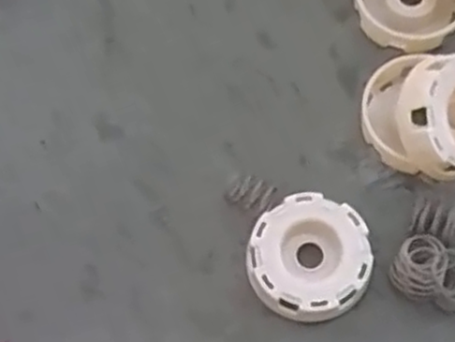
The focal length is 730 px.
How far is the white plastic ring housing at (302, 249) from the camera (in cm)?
39.4
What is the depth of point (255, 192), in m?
0.40
